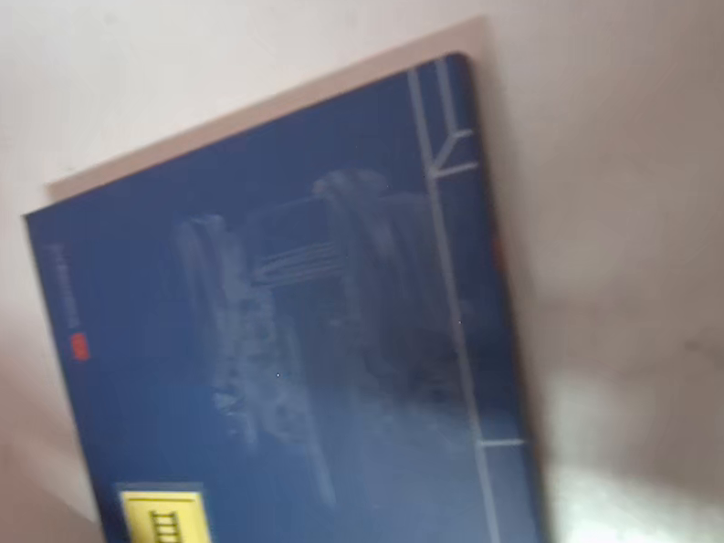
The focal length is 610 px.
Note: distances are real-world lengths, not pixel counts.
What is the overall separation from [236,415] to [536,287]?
81 mm

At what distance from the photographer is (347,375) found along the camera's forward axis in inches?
5.54

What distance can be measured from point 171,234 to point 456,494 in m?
0.092

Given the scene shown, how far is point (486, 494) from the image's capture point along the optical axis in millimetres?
131

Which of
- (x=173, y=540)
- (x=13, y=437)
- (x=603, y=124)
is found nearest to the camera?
(x=603, y=124)

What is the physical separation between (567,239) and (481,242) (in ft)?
0.053

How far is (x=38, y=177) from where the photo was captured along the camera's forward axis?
0.181 meters

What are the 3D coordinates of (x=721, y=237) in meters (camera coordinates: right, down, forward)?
(0.061, -0.005, 0.108)

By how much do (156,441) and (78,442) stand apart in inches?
1.57

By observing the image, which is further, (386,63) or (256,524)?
(256,524)

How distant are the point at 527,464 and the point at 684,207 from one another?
0.055 metres

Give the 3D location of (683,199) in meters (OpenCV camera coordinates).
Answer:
(0.055, -0.011, 0.110)

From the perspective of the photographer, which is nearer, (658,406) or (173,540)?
(658,406)

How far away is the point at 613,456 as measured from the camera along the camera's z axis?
121 mm

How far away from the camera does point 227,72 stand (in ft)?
0.479

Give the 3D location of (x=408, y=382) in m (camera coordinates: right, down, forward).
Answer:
(0.010, 0.023, 0.135)

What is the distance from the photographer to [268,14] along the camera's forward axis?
0.457ft

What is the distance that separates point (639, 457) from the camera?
11.9cm

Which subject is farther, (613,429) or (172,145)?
(172,145)

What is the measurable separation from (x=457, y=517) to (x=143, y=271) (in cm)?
10.0

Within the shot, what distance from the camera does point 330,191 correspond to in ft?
0.447

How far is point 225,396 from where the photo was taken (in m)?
0.157

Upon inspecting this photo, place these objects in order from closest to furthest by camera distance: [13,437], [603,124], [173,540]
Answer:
[603,124] → [173,540] → [13,437]
